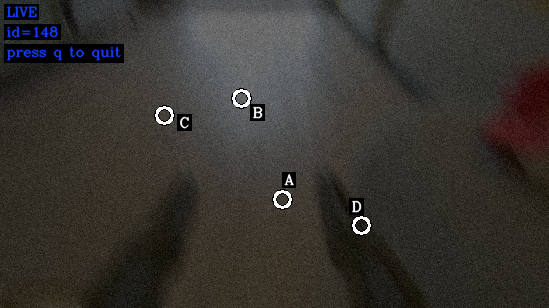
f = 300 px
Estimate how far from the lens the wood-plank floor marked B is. 4.3 ft.
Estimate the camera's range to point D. 0.3 ft.
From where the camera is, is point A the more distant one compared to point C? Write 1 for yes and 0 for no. 0
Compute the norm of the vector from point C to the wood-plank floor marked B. 1.1 ft.
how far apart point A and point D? 2.4 ft.
